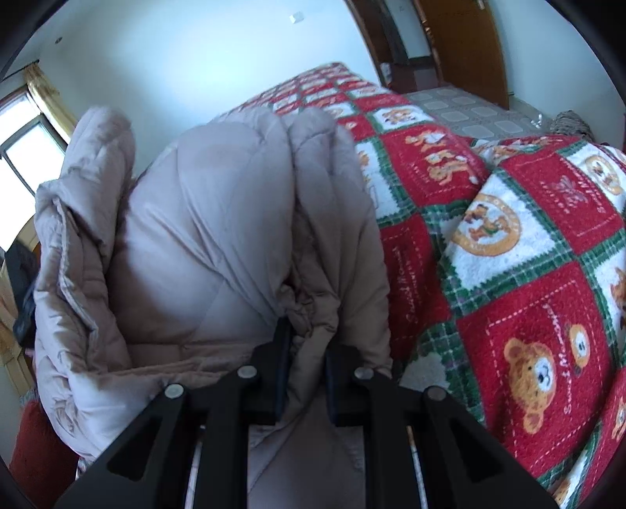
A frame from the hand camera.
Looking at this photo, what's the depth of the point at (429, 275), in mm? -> Approximately 142 mm.
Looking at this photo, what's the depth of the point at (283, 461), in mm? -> Approximately 80 mm.
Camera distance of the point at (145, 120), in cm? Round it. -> Approximately 153 cm.
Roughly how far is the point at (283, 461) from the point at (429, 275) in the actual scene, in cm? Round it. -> Approximately 14 cm.
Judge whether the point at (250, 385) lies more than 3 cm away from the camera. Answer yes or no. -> Yes.
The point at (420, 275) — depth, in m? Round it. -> Approximately 0.15 m.
